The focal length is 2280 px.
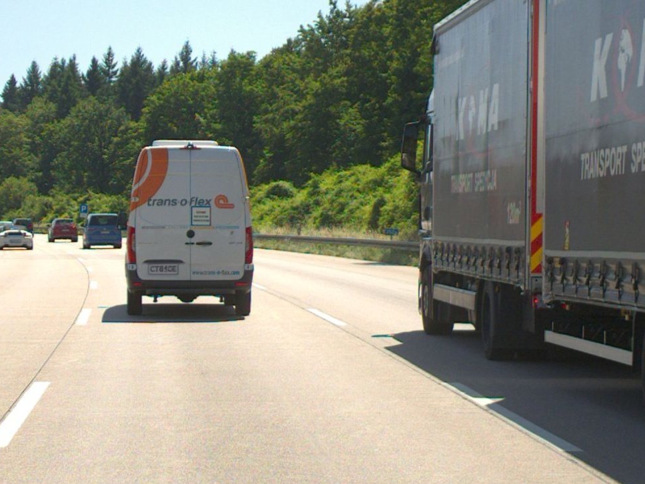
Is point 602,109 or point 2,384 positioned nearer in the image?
point 602,109

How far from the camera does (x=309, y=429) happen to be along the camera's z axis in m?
17.1

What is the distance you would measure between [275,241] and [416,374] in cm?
1043

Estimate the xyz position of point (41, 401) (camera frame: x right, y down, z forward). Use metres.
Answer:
(-2.39, 1.34, 19.37)

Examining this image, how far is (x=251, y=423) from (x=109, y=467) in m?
3.32

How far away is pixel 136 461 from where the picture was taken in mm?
14745

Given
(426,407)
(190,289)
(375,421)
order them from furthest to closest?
(190,289)
(426,407)
(375,421)

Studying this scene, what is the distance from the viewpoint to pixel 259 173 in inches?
1313

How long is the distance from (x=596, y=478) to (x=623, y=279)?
4317 millimetres

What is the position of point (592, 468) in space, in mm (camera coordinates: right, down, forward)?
(1713, 1429, 14603)

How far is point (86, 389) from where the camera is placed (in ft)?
67.9

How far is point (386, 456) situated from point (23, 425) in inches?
123

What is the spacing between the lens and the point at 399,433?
16884 mm

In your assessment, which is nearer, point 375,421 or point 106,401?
point 375,421

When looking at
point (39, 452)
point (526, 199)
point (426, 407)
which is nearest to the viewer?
point (39, 452)

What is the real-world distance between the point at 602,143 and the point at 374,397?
3.01m

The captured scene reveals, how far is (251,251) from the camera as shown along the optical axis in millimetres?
33209

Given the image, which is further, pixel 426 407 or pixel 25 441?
pixel 426 407

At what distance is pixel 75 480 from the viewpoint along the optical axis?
13.5 meters

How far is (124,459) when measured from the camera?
14.8m

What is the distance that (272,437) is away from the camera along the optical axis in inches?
650

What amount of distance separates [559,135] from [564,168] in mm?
338

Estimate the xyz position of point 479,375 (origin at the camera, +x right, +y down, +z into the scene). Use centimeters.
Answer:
(159, 134, 2323)
